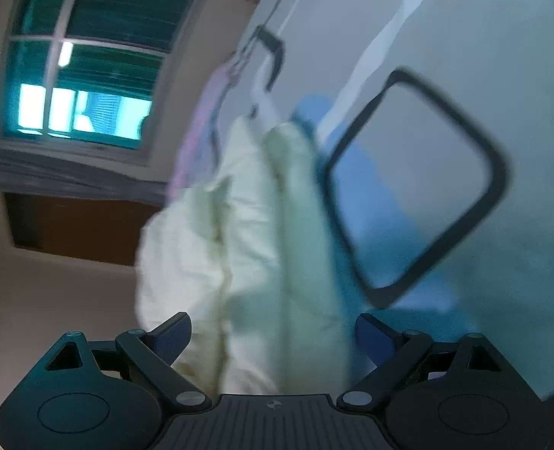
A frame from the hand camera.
Ranking the spot at pixel x=150, y=26 and the spot at pixel x=364, y=65 by distance from the camera, which comes out farther? Use a full sentence.
Answer:
Between the spot at pixel x=150, y=26 and the spot at pixel x=364, y=65, the more distant from the lens is the spot at pixel x=150, y=26.
Distance, the spot at pixel x=129, y=322 to the spot at pixel x=150, y=26? Give it in m. Use a full sentence.
Answer:
The distance separating the spot at pixel x=129, y=322 and the spot at pixel x=150, y=26 is roughly 2.5 m.
Which is closer to the camera if you compare the spot at pixel x=145, y=128 and the spot at pixel x=48, y=249? Use a full sentence.
Answer:
Comparing how far the spot at pixel x=145, y=128 and the spot at pixel x=48, y=249 are from the camera, the nearer is the spot at pixel x=145, y=128.
Is the spot at pixel x=254, y=40 further back in the scene than the spot at pixel x=129, y=322?
Answer:
no
Give the depth of the spot at pixel x=65, y=213 relative to the camera. Give it in m. Use a full sentence.
Answer:
Seen from the camera, the spot at pixel x=65, y=213 lies at a depth of 2.0 m.
